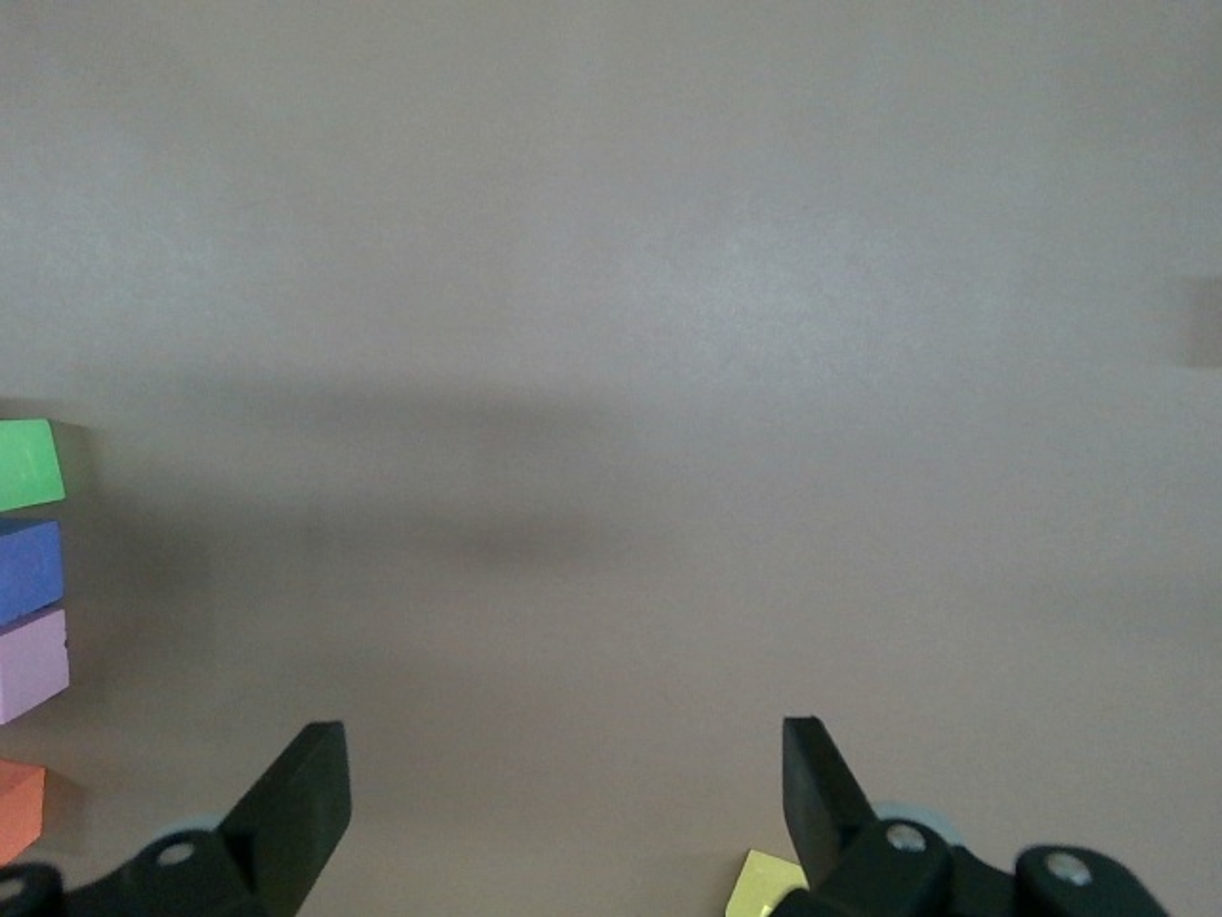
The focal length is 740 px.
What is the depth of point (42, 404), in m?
0.523
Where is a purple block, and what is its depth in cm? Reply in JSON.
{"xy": [31, 562], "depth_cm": 51.7}
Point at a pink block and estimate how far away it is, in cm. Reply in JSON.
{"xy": [35, 639], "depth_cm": 51.9}
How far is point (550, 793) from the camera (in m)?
0.557
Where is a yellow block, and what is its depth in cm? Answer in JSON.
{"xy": [770, 877], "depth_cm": 54.7}
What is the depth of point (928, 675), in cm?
53.4
